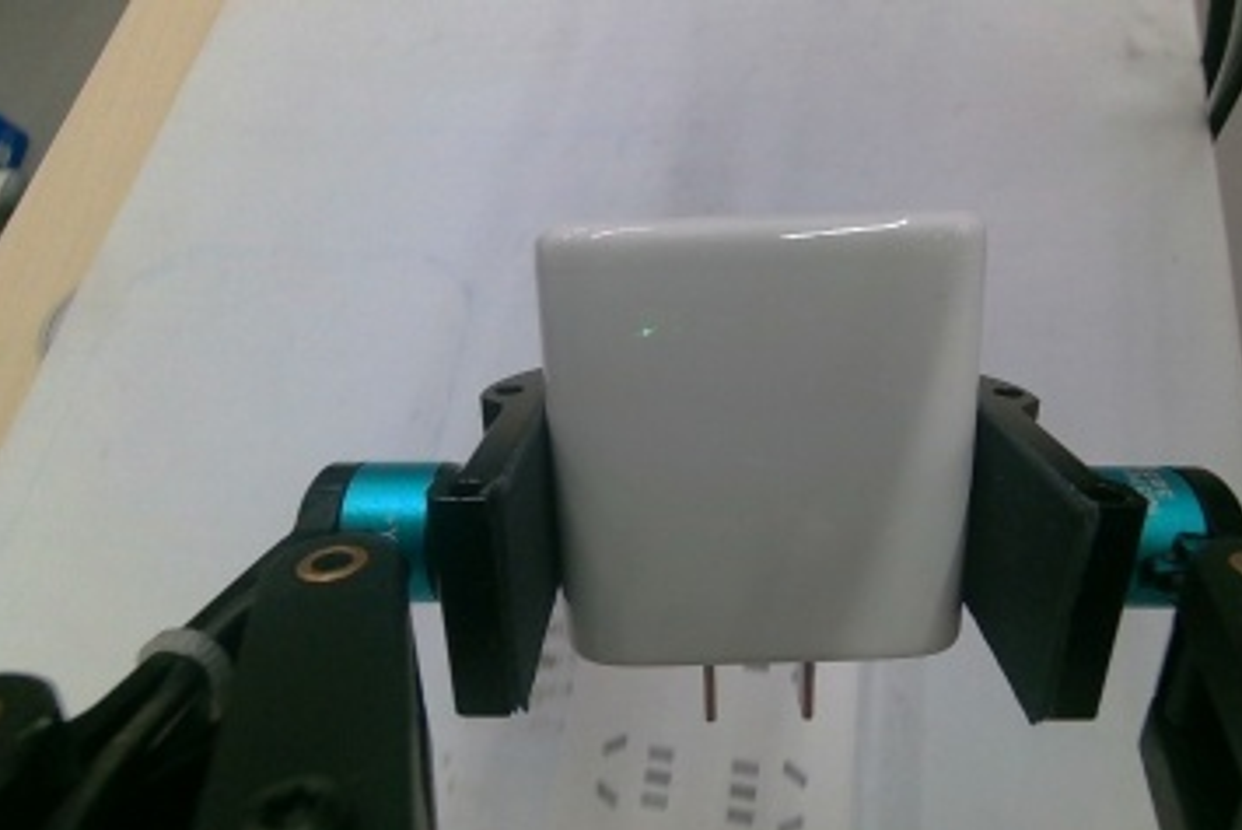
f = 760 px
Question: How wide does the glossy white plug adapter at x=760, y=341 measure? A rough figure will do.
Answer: Something like 5 cm.

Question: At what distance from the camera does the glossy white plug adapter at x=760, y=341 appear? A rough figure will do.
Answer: 8 cm, roughly.

